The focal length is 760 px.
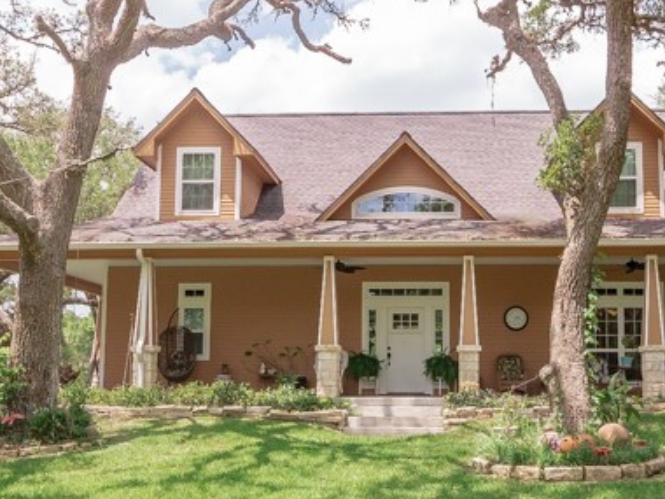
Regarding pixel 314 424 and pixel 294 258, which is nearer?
pixel 314 424

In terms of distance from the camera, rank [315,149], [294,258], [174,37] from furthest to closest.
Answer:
[315,149]
[294,258]
[174,37]

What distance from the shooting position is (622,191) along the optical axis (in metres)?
16.0

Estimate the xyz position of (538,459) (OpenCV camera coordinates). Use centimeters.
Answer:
(234, 238, 815)

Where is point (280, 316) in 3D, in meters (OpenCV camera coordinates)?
(-1.07, 1.56, 17.08)

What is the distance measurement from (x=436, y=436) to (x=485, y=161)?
9347 millimetres

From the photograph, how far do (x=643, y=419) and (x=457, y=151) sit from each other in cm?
940

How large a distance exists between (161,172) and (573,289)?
1068cm

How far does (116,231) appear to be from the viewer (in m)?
16.1

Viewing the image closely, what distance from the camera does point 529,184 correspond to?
1761 cm

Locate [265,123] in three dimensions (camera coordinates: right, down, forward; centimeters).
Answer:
(-166, -323, 2084)

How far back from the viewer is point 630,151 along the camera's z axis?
52.7ft

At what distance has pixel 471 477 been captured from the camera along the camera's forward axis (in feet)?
26.7

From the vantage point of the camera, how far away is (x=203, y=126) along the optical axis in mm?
17660

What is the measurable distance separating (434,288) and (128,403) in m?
7.10

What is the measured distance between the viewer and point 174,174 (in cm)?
1763

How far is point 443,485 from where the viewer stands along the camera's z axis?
7.66 metres

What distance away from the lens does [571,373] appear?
30.4 feet

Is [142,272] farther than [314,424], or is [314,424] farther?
[142,272]

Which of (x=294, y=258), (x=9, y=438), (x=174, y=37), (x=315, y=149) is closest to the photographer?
(x=9, y=438)

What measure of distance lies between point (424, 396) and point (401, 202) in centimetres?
427

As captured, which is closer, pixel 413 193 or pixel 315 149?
pixel 413 193

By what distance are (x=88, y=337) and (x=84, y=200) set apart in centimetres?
2186
